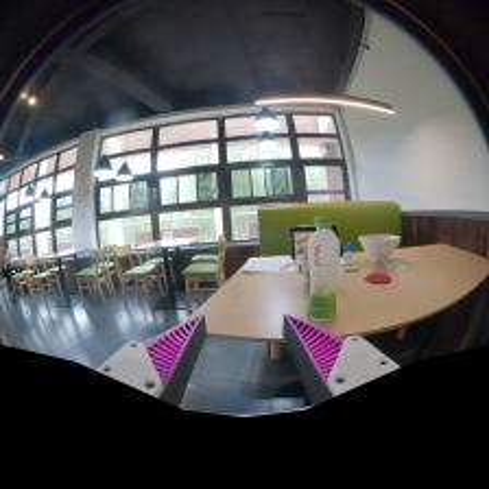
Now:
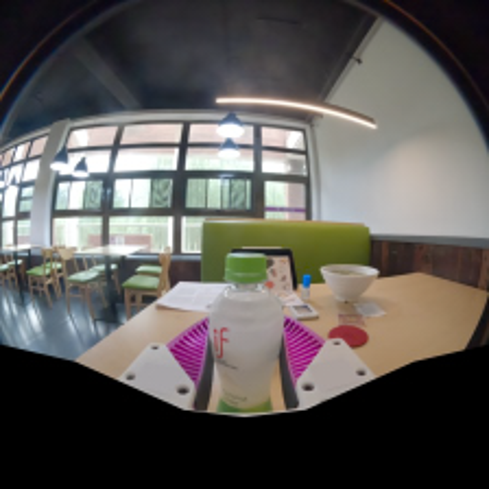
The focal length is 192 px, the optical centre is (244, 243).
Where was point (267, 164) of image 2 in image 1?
[303, 150]
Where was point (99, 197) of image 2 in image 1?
[145, 197]
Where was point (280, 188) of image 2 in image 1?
[318, 172]
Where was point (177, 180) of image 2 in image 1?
[221, 172]
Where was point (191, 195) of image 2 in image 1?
[236, 186]
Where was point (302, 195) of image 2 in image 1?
[339, 177]
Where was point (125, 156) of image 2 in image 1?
[165, 155]
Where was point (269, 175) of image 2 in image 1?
[307, 161]
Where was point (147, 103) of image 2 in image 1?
[178, 105]
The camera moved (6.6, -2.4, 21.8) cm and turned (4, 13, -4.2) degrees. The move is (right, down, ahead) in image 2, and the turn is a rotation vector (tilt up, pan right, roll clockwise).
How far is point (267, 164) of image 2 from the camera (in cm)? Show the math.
Same point in image 1: (303, 150)
Lens distortion: too large to triangulate
Estimated depth: about 320.2 cm
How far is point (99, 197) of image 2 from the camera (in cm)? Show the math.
Same point in image 1: (145, 197)
Lens distortion: too large to triangulate
Estimated depth: about 252.1 cm
